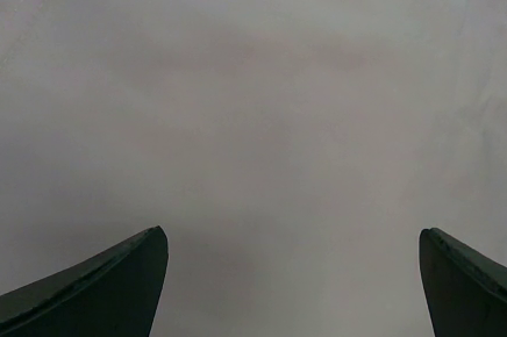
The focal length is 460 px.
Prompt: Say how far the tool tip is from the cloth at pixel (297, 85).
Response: Around 115 mm, I'd say.

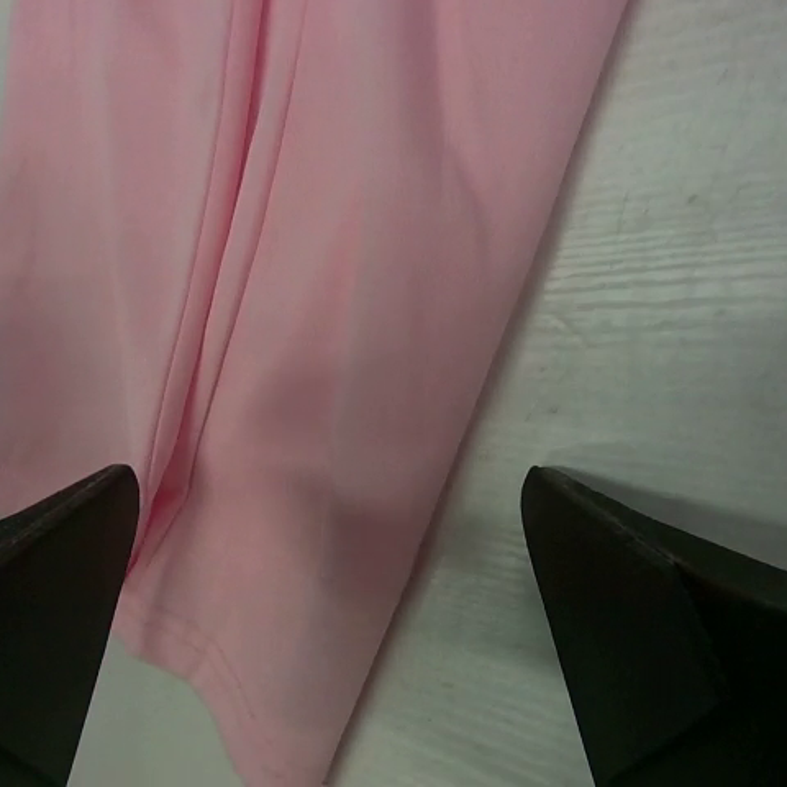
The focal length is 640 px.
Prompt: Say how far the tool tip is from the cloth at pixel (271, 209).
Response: Around 76 mm, I'd say.

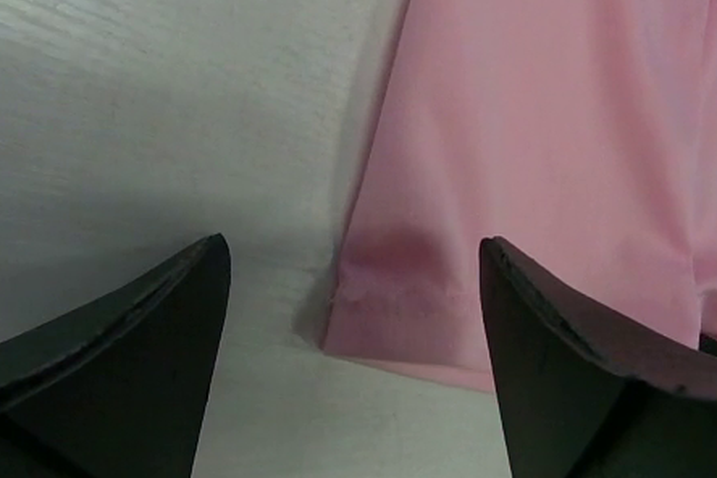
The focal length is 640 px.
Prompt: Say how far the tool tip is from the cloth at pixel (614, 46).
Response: Around 122 mm, I'd say.

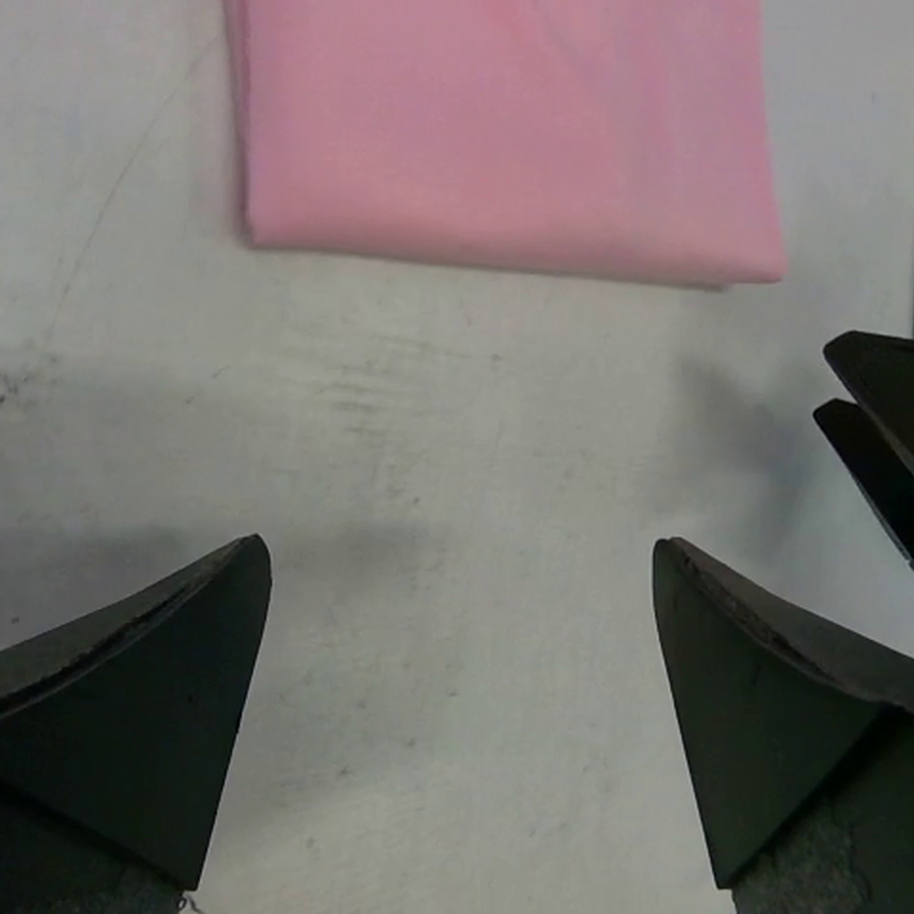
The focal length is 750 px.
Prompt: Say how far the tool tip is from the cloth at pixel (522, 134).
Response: Around 138 mm, I'd say.

